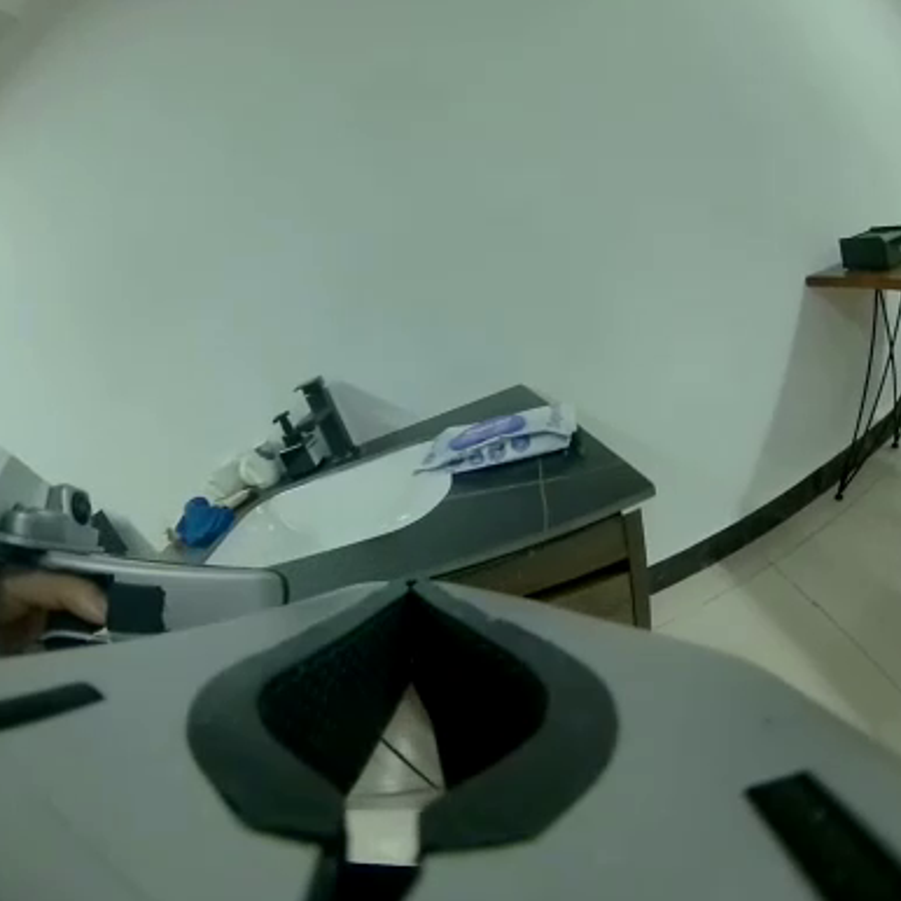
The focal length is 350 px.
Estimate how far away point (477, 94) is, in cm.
57.8
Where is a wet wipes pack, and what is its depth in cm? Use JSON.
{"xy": [542, 430], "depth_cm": 41.6}
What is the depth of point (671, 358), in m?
0.707
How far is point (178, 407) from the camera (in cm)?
75.8
